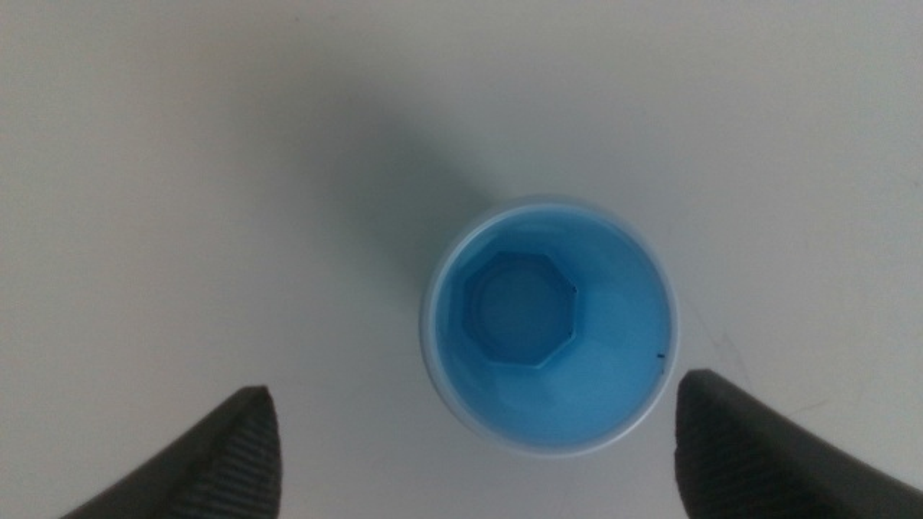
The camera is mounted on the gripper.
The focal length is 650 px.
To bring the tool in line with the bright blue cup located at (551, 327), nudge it right.
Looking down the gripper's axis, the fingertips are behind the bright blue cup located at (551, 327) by 13cm.
